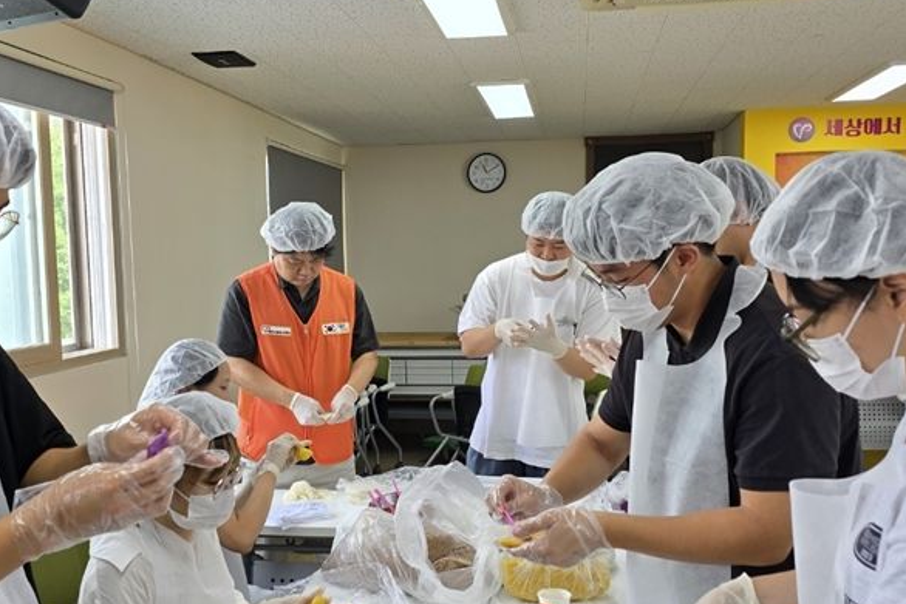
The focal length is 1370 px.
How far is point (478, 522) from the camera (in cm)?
261.0
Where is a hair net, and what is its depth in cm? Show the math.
Position in the image: (645, 209)
Opposite edges: (563, 227), (728, 192)
Span in the image = sqrt((728 - 563)**2 + (227 - 192)**2) = 169 px
Physical span ~ 25.9 cm
Depth = focal length * physical span / span in the image = 1370 * 25.9 / 169 = 210.0 cm
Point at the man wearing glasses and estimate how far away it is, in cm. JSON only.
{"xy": [684, 413], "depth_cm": 220.2}
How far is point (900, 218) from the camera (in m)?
1.465
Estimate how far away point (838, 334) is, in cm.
153.5
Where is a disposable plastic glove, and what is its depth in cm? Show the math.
Position in the image: (95, 502)
Opposite edges: (14, 535), (181, 468)
Span in the image = sqrt((181 - 14)**2 + (535 - 468)**2) = 180 px
Physical span ~ 20.9 cm
Depth = focal length * physical span / span in the image = 1370 * 20.9 / 180 = 159.1 cm
